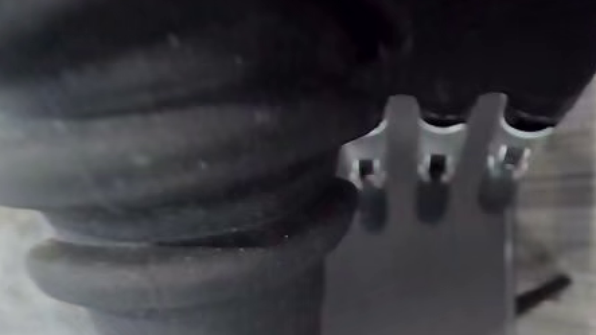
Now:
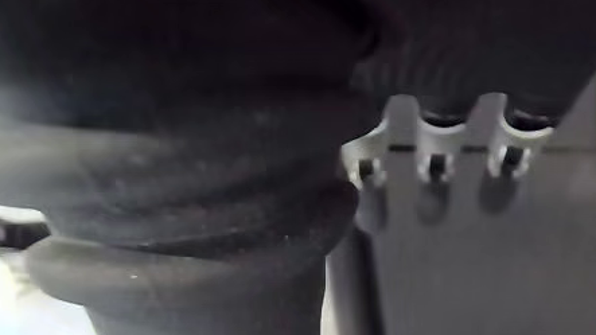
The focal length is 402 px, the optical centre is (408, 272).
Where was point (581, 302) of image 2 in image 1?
[470, 214]
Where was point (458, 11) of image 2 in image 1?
on the gripper
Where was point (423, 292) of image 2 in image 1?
hidden
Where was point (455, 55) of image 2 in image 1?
on the gripper
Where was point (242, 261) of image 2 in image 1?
on the gripper
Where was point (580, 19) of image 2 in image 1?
on the gripper
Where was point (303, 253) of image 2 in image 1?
on the gripper
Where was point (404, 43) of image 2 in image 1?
on the gripper
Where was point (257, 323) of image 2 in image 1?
on the gripper
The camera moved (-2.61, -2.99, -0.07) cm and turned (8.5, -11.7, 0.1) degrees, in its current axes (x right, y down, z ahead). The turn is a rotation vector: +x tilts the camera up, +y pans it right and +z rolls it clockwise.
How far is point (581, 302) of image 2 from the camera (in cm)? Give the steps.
Match in image 1: (470, 214)
Lens distortion: small
Without the rotation = (470, 214) rotated by (-8.5, 11.7, -0.1) degrees = (557, 273)
Shift in y = 273 − 302 = -29 px
Pixels from centre = 273 − 272 = 1 px
Depth = (focal length × move down − pixels from centre × move ahead) ÷ shift = (402 × (-2.99) − 1 × (-0.07)) ÷ (-29) = (-1201.98 − (-0.07)) ÷ (-29) = -1201.91 ÷ (-29) = 41.4 cm
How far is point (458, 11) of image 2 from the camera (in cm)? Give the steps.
Match in image 1: it moves with the camera, so can't triangulate
Estimated depth ≈ 6.0 cm
